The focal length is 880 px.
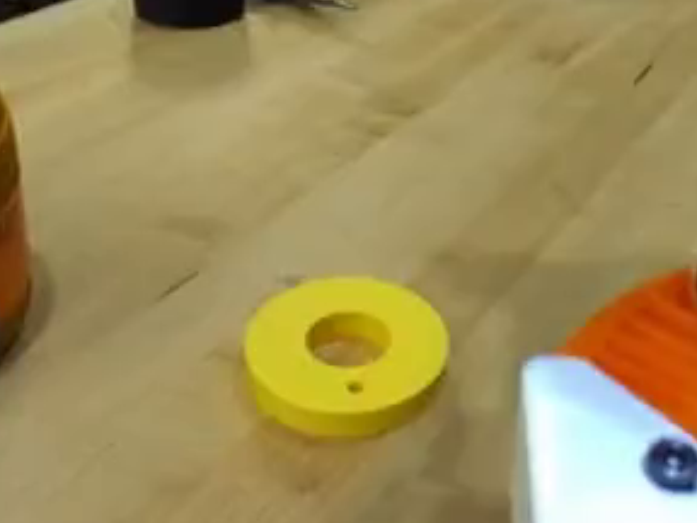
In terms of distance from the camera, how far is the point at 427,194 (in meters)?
0.518

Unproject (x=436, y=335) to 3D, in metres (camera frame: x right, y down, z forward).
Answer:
(0.040, 0.033, 0.397)

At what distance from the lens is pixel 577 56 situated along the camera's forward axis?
0.680m

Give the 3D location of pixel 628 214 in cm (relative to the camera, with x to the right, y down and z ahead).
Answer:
(16.5, -2.8, 50.3)

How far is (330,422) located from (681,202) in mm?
275

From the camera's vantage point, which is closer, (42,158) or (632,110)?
(42,158)

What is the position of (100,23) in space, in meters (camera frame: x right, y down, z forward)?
(-0.184, -0.181, 0.701)

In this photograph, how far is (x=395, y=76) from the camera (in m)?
0.644

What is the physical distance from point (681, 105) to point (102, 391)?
0.446m

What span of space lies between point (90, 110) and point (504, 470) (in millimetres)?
375

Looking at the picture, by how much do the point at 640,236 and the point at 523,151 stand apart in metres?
0.109

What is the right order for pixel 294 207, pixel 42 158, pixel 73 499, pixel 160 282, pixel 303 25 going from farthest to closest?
pixel 303 25, pixel 42 158, pixel 294 207, pixel 160 282, pixel 73 499

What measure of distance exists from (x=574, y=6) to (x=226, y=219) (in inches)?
17.25

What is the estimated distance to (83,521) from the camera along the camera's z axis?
34.1cm

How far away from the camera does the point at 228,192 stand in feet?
1.702

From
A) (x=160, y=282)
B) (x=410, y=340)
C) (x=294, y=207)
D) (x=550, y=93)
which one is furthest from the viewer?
(x=550, y=93)

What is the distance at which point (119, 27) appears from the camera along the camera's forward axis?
69.9 cm

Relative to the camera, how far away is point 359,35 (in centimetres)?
70.2

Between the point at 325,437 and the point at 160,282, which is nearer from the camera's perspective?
the point at 325,437

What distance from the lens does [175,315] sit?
1.420 ft

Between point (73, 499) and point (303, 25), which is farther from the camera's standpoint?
point (303, 25)

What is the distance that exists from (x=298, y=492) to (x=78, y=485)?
82mm

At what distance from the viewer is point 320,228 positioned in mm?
490
